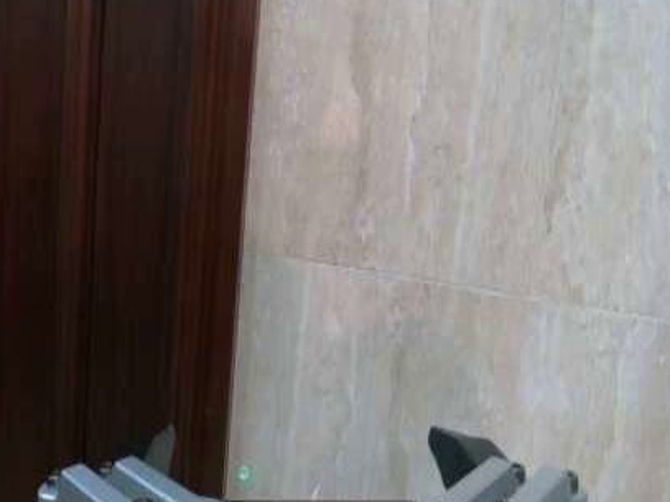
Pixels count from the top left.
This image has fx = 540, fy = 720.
Q: Which of the two, point (613, 320) or point (116, 214), is further from the camera?
A: Point (116, 214).
Q: Next, the distance between point (613, 320) and point (170, 45). [centimetres]
A: 45.5cm.
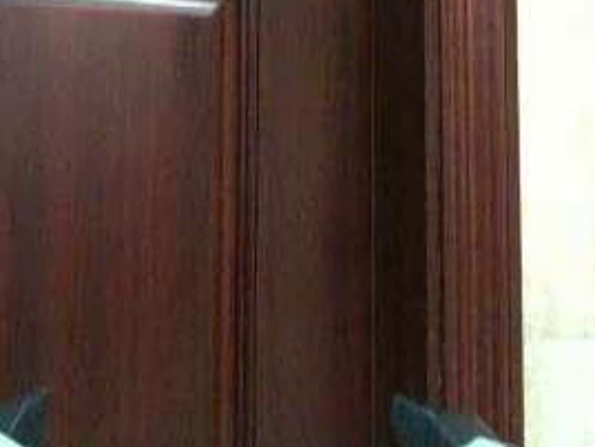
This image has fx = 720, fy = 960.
Q: Which of the two, point (350, 29) or point (87, 341), is further from the camera?
A: Point (350, 29).
Q: Next, the distance between point (87, 341) and point (195, 290). [centimetres]
A: 10.2cm.
